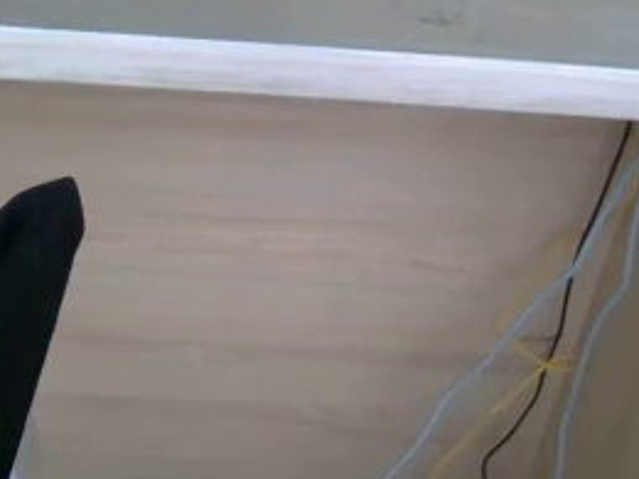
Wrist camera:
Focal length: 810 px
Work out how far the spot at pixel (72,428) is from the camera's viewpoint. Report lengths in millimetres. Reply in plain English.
The camera sees the spot at pixel (72,428) at a depth of 1097 millimetres.

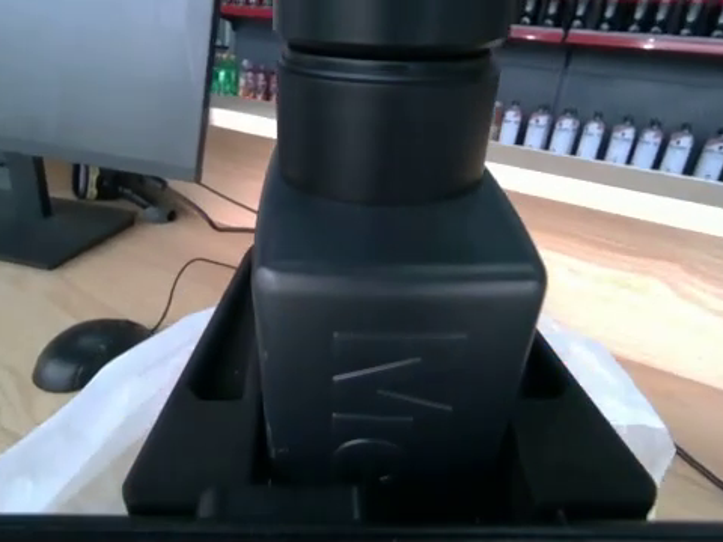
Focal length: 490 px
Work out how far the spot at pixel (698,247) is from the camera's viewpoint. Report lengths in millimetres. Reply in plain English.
The camera sees the spot at pixel (698,247) at a depth of 421 millimetres.

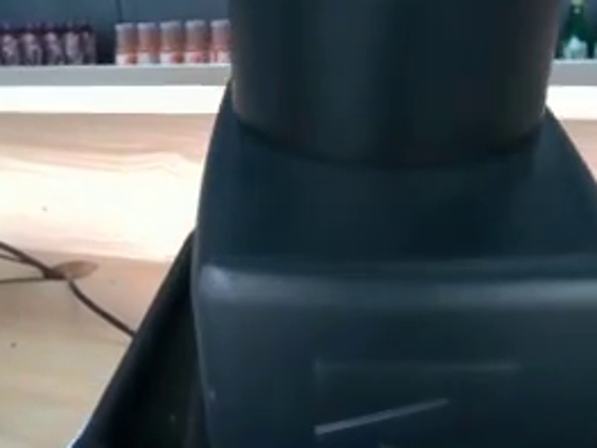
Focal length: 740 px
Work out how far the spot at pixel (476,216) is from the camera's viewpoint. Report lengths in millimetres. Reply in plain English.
The camera sees the spot at pixel (476,216) at a depth of 65 millimetres.

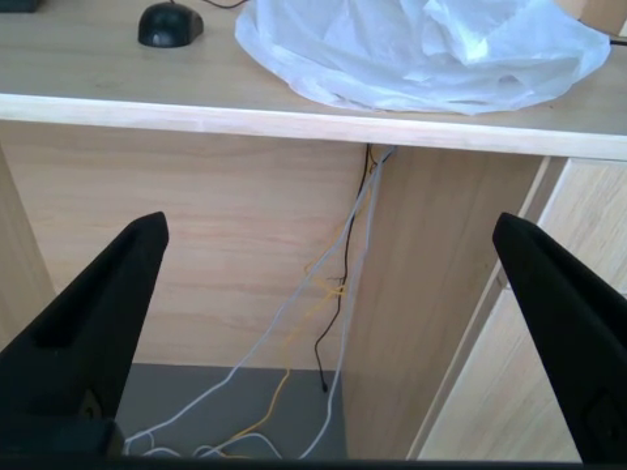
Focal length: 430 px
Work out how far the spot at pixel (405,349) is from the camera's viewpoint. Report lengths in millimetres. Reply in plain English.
The camera sees the spot at pixel (405,349) at a depth of 657 millimetres.

